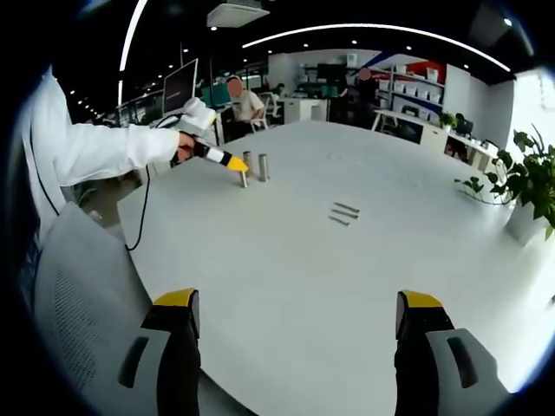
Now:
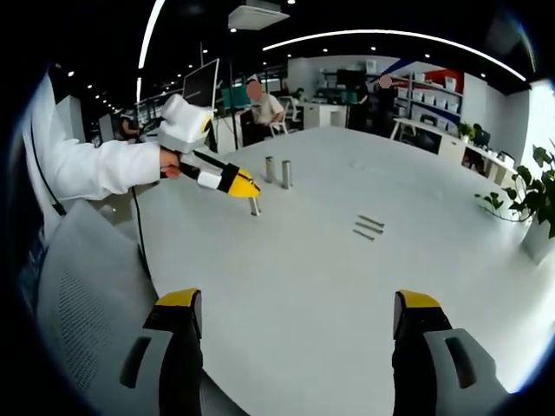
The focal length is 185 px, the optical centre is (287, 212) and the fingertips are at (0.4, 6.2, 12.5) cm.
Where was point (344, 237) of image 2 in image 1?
[320, 225]
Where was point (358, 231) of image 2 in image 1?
[334, 218]
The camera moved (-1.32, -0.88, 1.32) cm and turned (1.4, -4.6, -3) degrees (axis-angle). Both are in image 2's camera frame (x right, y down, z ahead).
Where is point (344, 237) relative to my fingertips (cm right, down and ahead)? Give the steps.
Same point in image 1: (320, 225)
Lens distortion: small
Corrected for the turn = (320, 225) rotated by (-1.4, 4.6, 3) degrees = (335, 232)
Disparity in x = 335 - 344 = -9 px, too small to triangulate
Estimated depth ≈ 28.8 cm
Right of the camera ≈ 9.1 cm
Down from the camera ≈ 4.1 cm
From the fingertips = (right, down, depth) - fingertips = (9.1, 4.1, 28.8) - (0.4, 6.2, 12.5) = (8.7, -2.1, 16.3) cm
Would the fingertips close on that exact spot? no
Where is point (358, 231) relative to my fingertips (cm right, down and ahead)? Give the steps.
Same point in image 1: (334, 218)
Lens distortion: small
Corrected for the turn = (334, 218) rotated by (-1.4, 4.6, 3) degrees = (350, 226)
Disparity in x = 350 - 358 = -8 px, too small to triangulate
Estimated depth ≈ 29.7 cm
Right of the camera ≈ 12.0 cm
Down from the camera ≈ 3.3 cm
From the fingertips = (right, down, depth) - fingertips = (12.0, 3.3, 29.7) - (0.4, 6.2, 12.5) = (11.6, -2.9, 17.2) cm
Would the fingertips close on that exact spot? no
